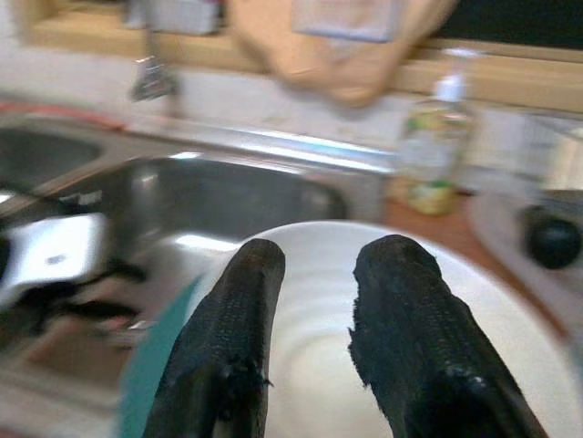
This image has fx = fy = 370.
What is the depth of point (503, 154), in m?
0.511
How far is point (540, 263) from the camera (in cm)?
31.4
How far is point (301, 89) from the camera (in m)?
0.557
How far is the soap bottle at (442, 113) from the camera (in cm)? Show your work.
Physical size ≈ 18.4 cm
Endpoints: (416, 210), (460, 48)
Size in pixels = √((460 - 416)² + (210 - 48)²) = 168 px
Depth = focal length · physical size / size in pixels = 370 · 18.4 / 168 = 40.5 cm
